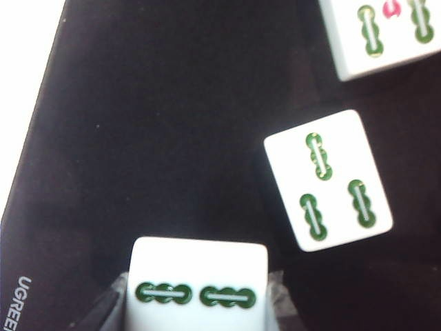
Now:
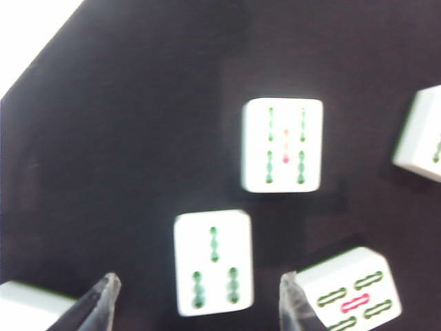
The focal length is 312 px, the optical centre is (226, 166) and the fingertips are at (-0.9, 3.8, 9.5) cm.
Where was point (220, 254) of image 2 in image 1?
[331, 167]
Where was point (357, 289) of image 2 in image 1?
out of view
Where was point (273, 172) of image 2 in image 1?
[378, 34]
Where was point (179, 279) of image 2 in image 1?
[287, 208]
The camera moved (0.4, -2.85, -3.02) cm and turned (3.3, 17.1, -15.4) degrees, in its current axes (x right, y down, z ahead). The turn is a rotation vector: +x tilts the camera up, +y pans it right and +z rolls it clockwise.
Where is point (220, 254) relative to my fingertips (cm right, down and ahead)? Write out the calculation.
Match in image 1: (331, 167)
Lens distortion: small
With the camera's turn undone = (331, 167) rotated by (-3.3, -17.1, 15.4) degrees = (229, 199)
Parallax in y = 199 - 254 = -55 px
Pixels from centre = 199 - 166 = 33 px
Depth = (focal length * move down - pixels from centre * move ahead) / parallax = (312 * (-2.85) - 33 * (-3.02)) / (-55) = (-889.2 - (-99.66)) / (-55) = -789.54 / (-55) = 14.4 cm
Right of the camera = (x - centre x) * depth / focal length = (220 - 226) * 14.4 / 312 = -0.3 cm
Down from the camera = (y - centre y) * depth / focal length = (254 - 166) * 14.4 / 312 = 4.1 cm
From the fingertips = (right, down, depth) - fingertips = (-0.3, 4.1, 14.4) - (-0.9, 3.8, 9.5) = (0.6, 0.3, 4.9) cm
Would closing now pinch that exact spot? no
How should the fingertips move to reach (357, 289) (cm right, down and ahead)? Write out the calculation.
Match in image 1: out of view, so can't triangulate
Estimated depth ≈ 15.3 cm
Right of the camera = (x - centre x) * depth / focal length = (357 - 226) * 15.3 / 312 = 6.4 cm
Down from the camera = (y - centre y) * depth / focal length = (289 - 166) * 15.3 / 312 = 6.0 cm
From the fingertips = (right, down, depth) - fingertips = (6.4, 6.0, 15.3) - (-0.9, 3.8, 9.5) = (7.3, 2.2, 5.8) cm
Would closing now pinch that exact spot? no
